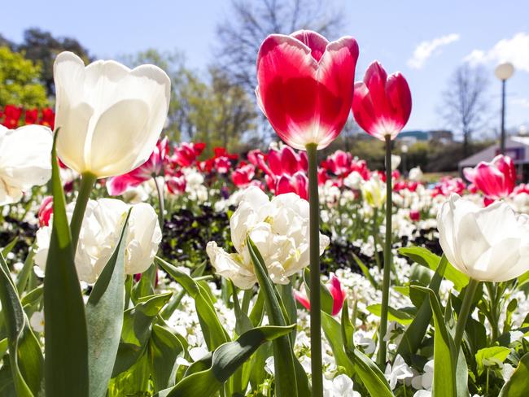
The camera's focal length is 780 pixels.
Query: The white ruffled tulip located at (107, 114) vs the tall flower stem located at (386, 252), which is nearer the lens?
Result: The white ruffled tulip
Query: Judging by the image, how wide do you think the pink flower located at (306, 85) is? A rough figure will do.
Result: 59 mm
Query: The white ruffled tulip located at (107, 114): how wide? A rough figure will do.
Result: 63 mm
